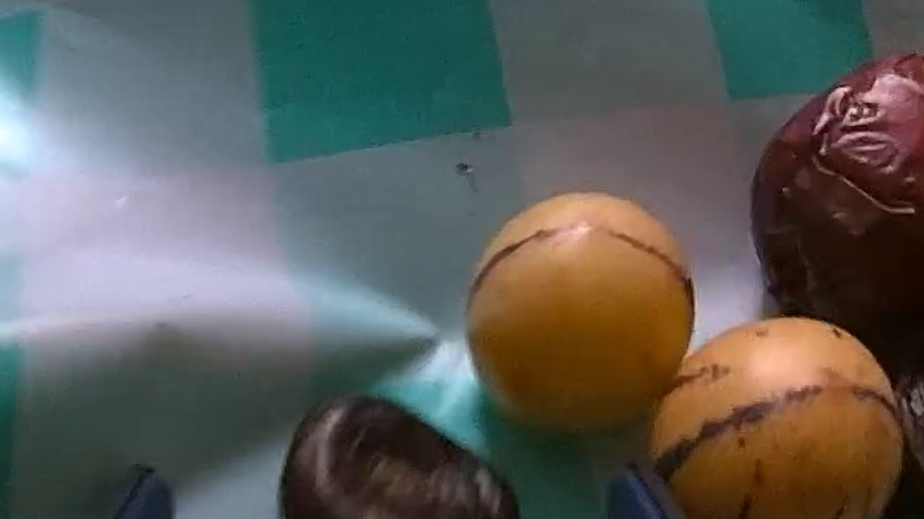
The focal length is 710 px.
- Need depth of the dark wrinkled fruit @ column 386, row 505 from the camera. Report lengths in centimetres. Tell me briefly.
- Approximately 10.9 centimetres.
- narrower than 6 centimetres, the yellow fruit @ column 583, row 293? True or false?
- true
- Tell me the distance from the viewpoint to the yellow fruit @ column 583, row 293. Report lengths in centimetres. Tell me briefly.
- I'd say 11.4 centimetres.
